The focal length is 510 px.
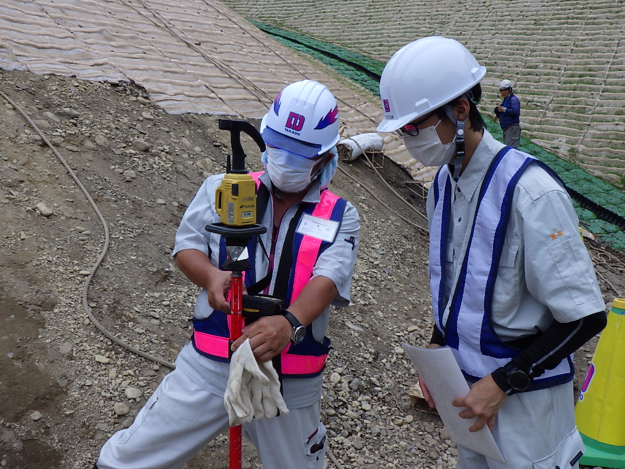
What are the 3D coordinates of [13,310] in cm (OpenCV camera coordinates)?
(-175, 44, 299)

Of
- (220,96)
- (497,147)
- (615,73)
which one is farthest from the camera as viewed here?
(615,73)

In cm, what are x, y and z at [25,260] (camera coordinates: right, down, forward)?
(-186, 17, 331)

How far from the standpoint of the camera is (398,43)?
42.8 ft

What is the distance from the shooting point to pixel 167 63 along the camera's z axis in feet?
21.2

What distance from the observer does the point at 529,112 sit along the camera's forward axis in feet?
33.3

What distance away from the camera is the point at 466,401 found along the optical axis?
1571mm

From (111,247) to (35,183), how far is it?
2.63ft

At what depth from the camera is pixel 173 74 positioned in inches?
248

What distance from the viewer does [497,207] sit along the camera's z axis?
1545 mm

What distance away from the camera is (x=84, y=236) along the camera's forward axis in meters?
3.70

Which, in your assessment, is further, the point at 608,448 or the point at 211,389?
the point at 608,448

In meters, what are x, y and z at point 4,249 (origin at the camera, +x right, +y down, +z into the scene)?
(-1.99, 0.10, 3.30)

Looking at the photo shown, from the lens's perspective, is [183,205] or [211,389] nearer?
[211,389]

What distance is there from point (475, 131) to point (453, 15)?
13.3 meters

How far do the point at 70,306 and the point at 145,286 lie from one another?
0.55 metres

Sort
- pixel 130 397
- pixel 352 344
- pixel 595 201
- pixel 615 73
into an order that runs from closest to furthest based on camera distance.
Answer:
pixel 130 397 → pixel 352 344 → pixel 595 201 → pixel 615 73

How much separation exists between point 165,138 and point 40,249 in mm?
2087

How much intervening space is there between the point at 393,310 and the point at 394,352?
0.56 m

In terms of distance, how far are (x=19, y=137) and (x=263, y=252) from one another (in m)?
3.34

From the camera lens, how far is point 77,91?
507 centimetres

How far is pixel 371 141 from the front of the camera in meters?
6.83

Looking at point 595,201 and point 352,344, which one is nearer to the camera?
point 352,344
